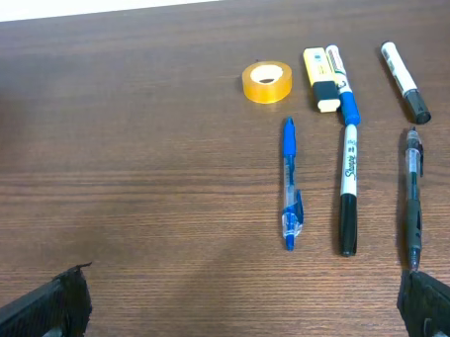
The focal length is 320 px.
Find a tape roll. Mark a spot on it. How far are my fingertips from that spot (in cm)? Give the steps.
Where the fingertips would meet: at (246, 286), depth ≈ 9.5 cm
Tape roll: at (266, 76), depth ≈ 35.4 cm
Ahead = object depth - fingertip depth = 35.4 - 9.5 = 25.9 cm
Right of the fingertips ≈ 2.1 cm
Down from the fingertips ≈ -13.7 cm
Distance = sqrt(ahead^2 + right^2 + down^2) = sqrt(25.9^2 + 2.1^2 + (-13.7)^2) = 29.4 cm
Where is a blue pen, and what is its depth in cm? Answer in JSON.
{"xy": [293, 204], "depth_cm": 25.1}
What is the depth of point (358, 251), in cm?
22.9
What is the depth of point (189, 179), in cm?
28.7
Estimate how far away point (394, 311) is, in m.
0.200
